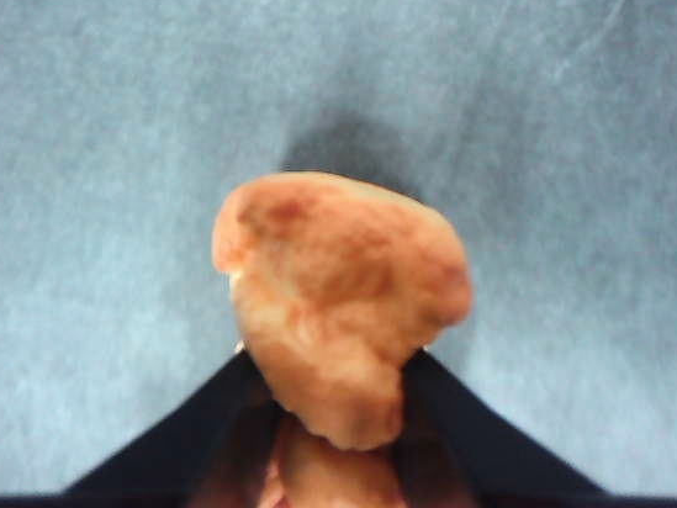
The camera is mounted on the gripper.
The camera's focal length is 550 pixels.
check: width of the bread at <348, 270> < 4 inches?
yes

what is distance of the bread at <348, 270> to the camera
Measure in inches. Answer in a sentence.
Looking through the camera, the bread at <348, 270> is about 3.6 inches away.

